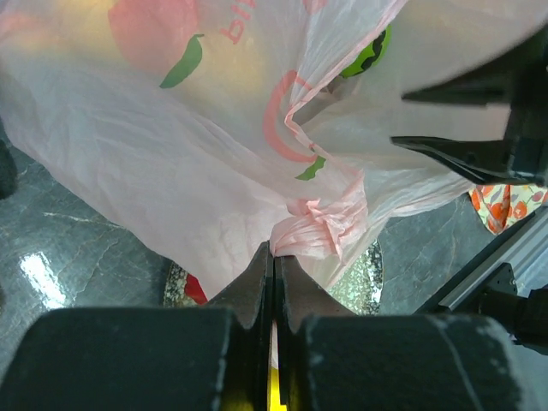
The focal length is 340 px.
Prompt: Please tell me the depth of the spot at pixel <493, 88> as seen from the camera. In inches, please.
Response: 8.5

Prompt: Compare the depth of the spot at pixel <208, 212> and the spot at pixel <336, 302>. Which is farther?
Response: spot at pixel <208, 212>

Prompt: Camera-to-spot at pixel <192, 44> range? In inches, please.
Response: 11.1

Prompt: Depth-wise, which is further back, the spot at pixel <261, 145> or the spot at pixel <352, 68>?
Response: spot at pixel <352, 68>

